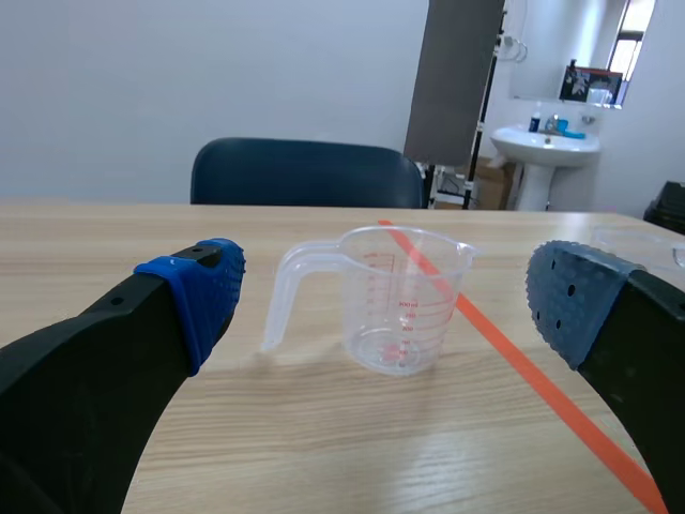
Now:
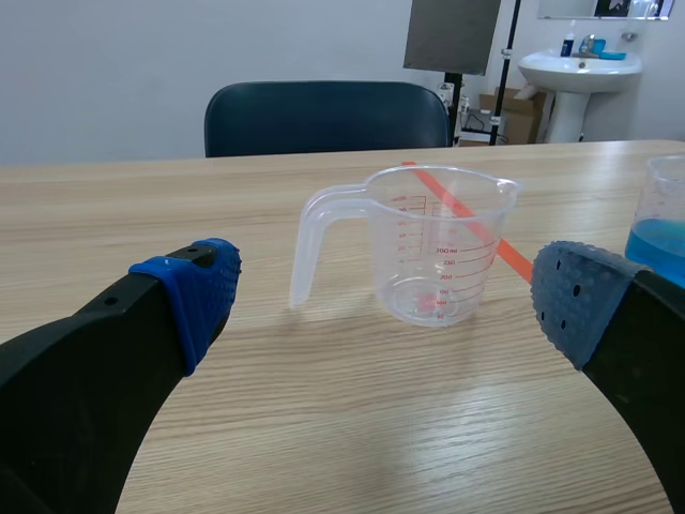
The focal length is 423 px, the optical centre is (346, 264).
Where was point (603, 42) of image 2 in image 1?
[566, 122]
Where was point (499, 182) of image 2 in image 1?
[458, 246]
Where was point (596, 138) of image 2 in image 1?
[559, 208]
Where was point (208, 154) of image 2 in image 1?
[193, 201]
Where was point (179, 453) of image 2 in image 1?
[146, 485]
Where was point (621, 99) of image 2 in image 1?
[582, 173]
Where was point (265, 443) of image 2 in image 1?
[231, 478]
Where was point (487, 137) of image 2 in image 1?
[461, 200]
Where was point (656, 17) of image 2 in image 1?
[611, 105]
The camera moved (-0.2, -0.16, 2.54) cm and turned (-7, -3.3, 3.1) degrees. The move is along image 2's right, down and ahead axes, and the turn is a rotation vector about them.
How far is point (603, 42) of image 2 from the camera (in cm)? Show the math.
In image 1: (566, 122)
Lens distortion: small
Without the rotation = (566, 122) rotated by (7, 3.3, -3.1) degrees = (601, 42)
Parallax in x = 601 - 603 = -2 px, too small to triangulate
Depth ~ 222.5 cm
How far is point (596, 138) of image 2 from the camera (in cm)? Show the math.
In image 1: (559, 208)
Lens distortion: small
Without the rotation = (559, 208) rotated by (7, 3.3, -3.1) degrees = (592, 139)
Parallax in x = 592 - 596 = -4 px, too small to triangulate
Depth ~ 242.5 cm
